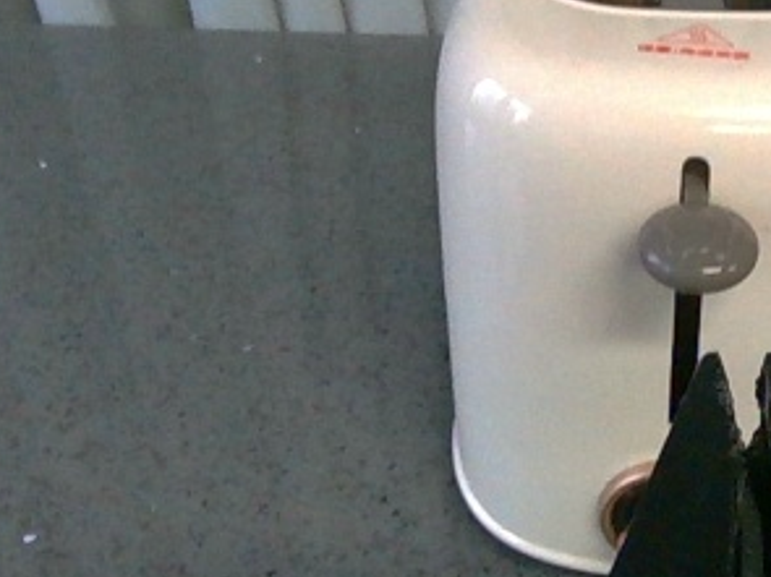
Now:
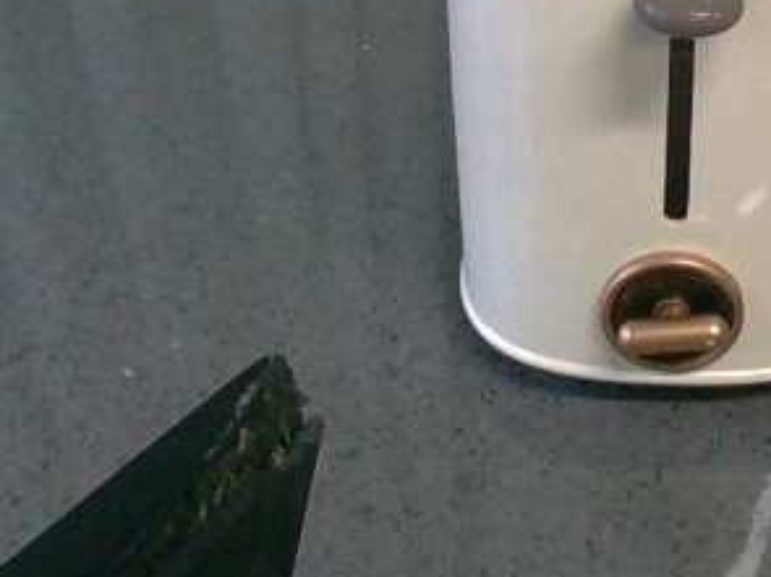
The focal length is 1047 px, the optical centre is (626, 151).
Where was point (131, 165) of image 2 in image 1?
[112, 276]
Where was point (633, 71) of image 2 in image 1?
[637, 291]
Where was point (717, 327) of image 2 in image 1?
hidden
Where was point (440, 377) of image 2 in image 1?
[431, 550]
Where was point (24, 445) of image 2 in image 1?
out of view
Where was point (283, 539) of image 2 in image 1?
on the gripper
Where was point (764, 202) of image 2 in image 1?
out of view
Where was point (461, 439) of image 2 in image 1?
out of view
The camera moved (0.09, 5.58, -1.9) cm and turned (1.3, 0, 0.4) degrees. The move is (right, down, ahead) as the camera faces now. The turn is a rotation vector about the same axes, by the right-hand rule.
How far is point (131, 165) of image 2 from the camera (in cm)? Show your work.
Same point in image 1: (112, 276)
Lens distortion: small
Corrected for the turn = (112, 276) rotated by (-1.3, 0, -0.4) degrees = (111, 304)
Shift in y = 304 − 165 = 139 px
Pixels from centre = 304 − 151 = 153 px
Depth = (focal length × move down − pixels from centre × move ahead) ÷ shift = (1047 × 5.58 − 153 × (-1.9)) ÷ 139 = (5842.26 − (-290.7)) ÷ 139 = 6132.96 ÷ 139 = 44.1 cm
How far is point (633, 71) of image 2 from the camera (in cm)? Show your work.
Same point in image 1: (637, 291)
Lens distortion: small
Corrected for the turn = (637, 291) rotated by (-1.3, 0, -0.4) degrees = (638, 315)
Shift in y = 315 − 71 = 244 px
Pixels from centre = 315 − 151 = 164 px
Depth = (focal length × move down − pixels from centre × move ahead) ÷ shift = (1047 × 5.58 − 164 × (-1.9)) ÷ 244 = (5842.26 − (-311.6)) ÷ 244 = 6153.86 ÷ 244 = 25.2 cm
